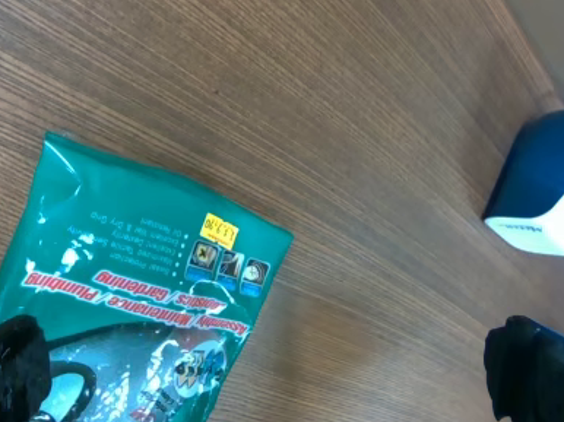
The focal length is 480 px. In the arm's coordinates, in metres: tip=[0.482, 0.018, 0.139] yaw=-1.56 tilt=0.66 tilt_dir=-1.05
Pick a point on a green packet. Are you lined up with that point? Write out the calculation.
Green packet: pixel (142, 265)
Where the gripper would land if it went straight down: (95, 210)
Offset right in the picture ≈ 0.019 m
Offset up in the picture ≈ -0.027 m
Picture right, in the arm's axes = (cos(yaw), sin(yaw)) = (cos(-1.56), sin(-1.56)) = (0.011, -1.000)
Picture up, in the arm's axes = (-sin(yaw), cos(yaw)) = (1.000, 0.011)
Move = offset right × picture right + offset up × picture up = 0.019 × (0.011, -1.000) + (-0.027) × (1.000, 0.011) = (-0.027, -0.019) m
Target = tip + move = (0.482, 0.018) + (-0.027, -0.019) = (0.455, -0.001) m
Distance to move = √((-0.027)² + (-0.019)²) = 0.033 m
Lined up (within 0.02 m)? 0.033 ≥ 0.02, so no
